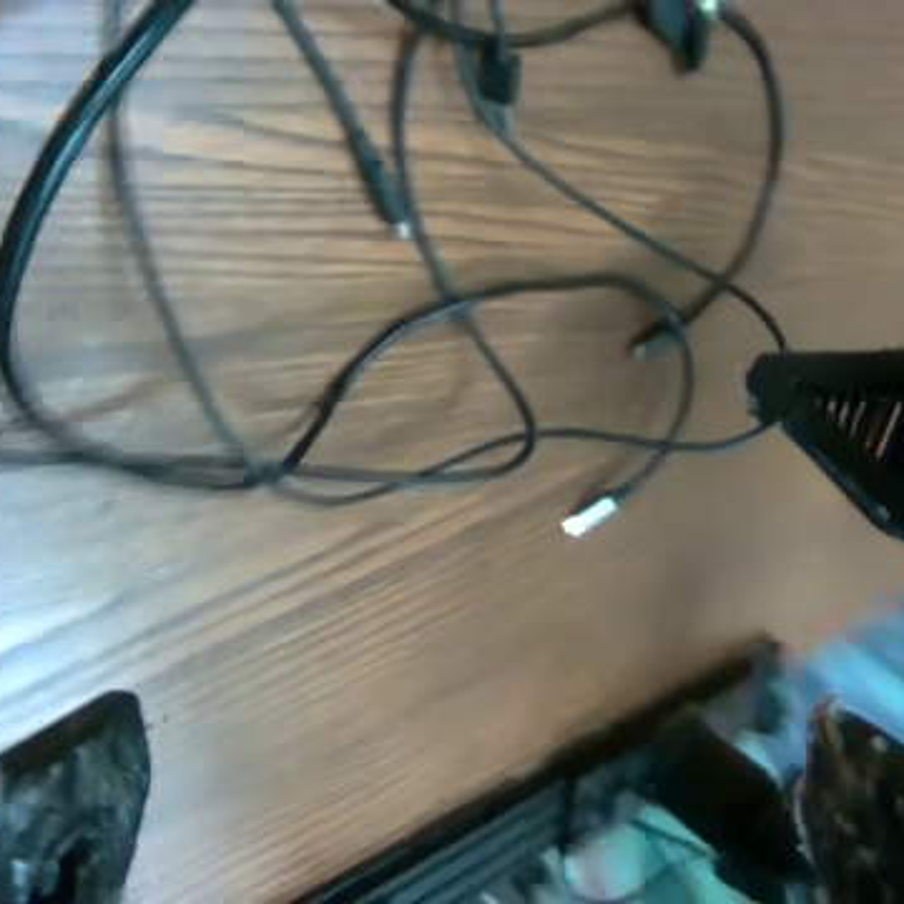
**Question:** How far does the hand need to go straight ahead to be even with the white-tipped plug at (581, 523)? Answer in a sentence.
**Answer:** Ignoring sideways offset, the white-tipped plug at (581, 523) is ahead of the fingertips along the gripper's axis by 31.5 centimeters.

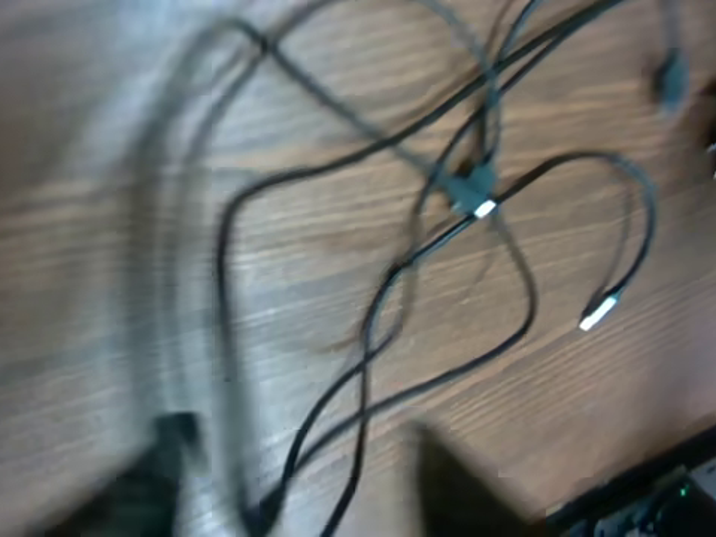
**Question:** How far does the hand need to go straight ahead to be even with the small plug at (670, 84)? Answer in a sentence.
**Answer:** Ignoring sideways offset, the small plug at (670, 84) is ahead of the fingertips along the gripper's axis by 25.8 centimeters.

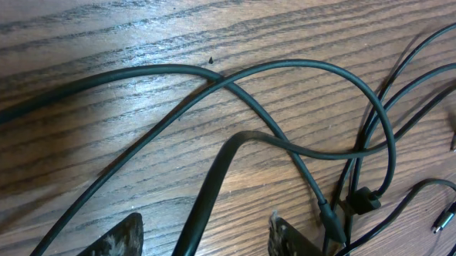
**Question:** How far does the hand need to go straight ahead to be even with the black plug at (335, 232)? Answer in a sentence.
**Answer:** Ignoring sideways offset, the black plug at (335, 232) is ahead of the fingertips along the gripper's axis by 5.8 centimeters.

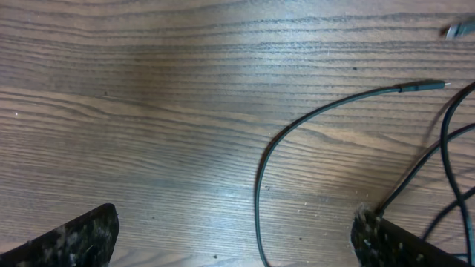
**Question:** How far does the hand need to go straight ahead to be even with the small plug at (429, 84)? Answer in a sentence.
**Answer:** Ignoring sideways offset, the small plug at (429, 84) is ahead of the fingertips along the gripper's axis by 13.5 centimeters.

